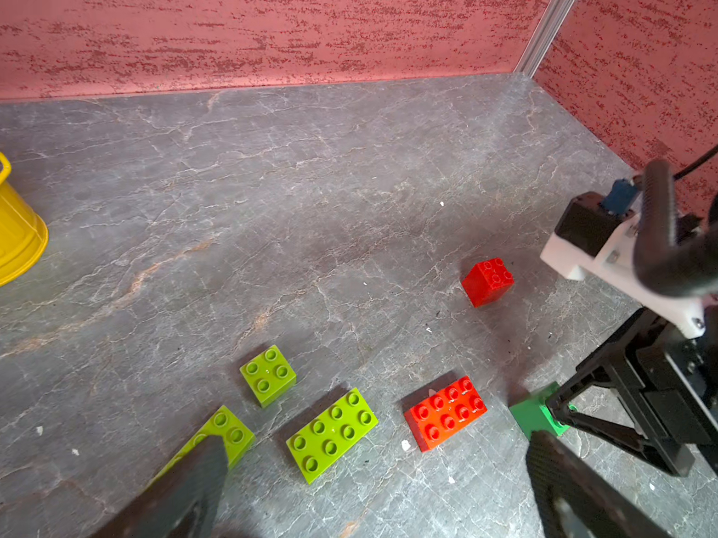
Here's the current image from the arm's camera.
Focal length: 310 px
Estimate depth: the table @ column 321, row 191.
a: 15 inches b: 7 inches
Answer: a
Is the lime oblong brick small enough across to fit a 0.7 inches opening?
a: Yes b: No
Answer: b
